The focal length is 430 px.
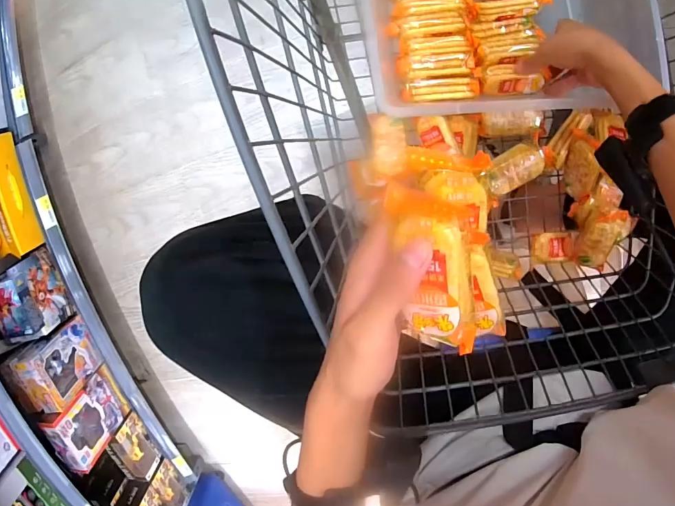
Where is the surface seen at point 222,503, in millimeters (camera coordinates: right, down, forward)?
(-445, 904, 1323)

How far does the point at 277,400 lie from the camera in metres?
0.359

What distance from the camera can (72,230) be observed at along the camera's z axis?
3.697 feet

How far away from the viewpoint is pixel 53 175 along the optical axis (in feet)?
3.586

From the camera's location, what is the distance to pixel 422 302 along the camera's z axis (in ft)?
0.763

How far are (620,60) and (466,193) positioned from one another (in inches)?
7.95

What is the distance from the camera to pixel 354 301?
0.232m

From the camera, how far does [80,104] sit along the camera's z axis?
3.240ft

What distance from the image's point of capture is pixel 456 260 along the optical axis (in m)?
0.214

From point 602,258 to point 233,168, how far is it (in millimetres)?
852

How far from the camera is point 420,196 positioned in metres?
0.223

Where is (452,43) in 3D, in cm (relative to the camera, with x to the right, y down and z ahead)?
(12.4, -23.9, 42.9)

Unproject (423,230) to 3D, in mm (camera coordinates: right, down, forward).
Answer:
(42, -11, 208)

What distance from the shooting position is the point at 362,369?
22.0cm

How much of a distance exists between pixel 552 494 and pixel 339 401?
0.651 feet
